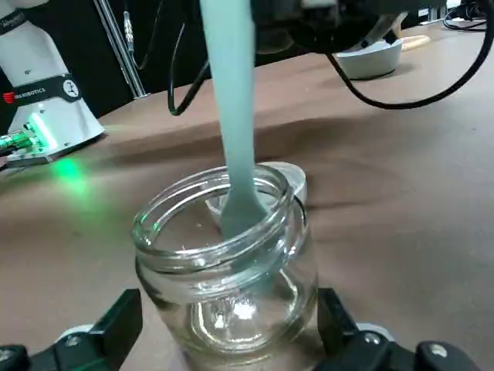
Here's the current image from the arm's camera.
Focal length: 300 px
the green IKEA spoon near [233, 116] height off gripper centerline, wrist view: Up: 3.4 inches
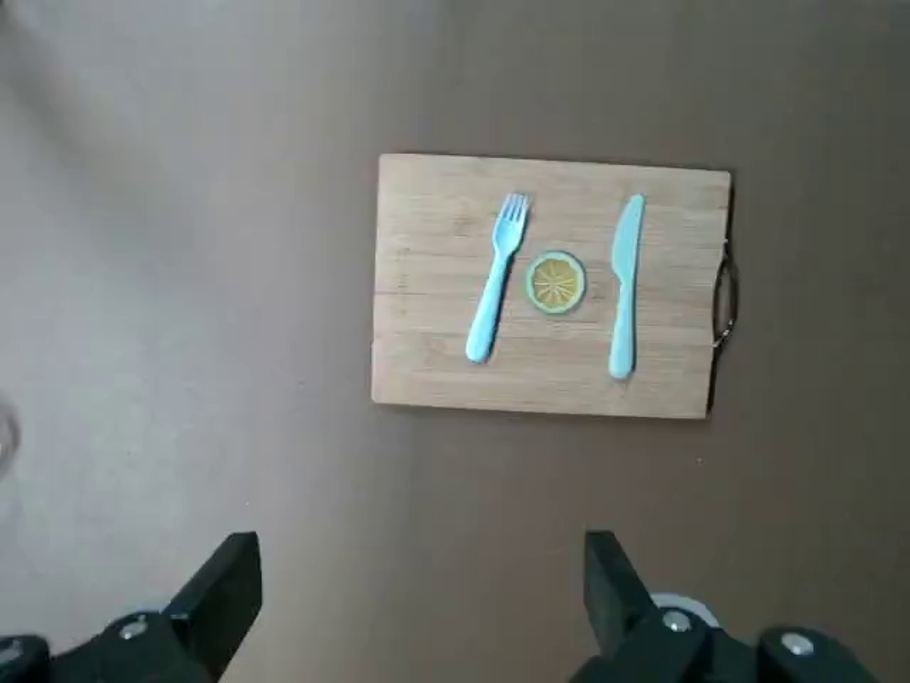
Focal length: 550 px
the board near [425, 343] height off gripper centerline, wrist view: Up: 0.4 inches
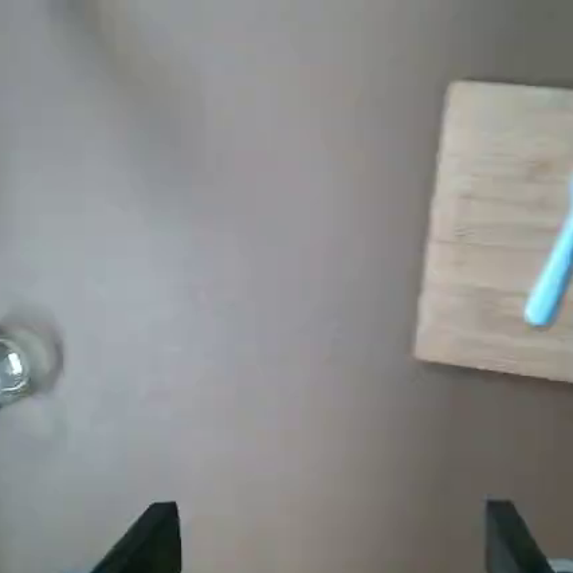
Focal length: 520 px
the cutting board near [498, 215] height off gripper centerline, wrist view: Up: 4.5 inches
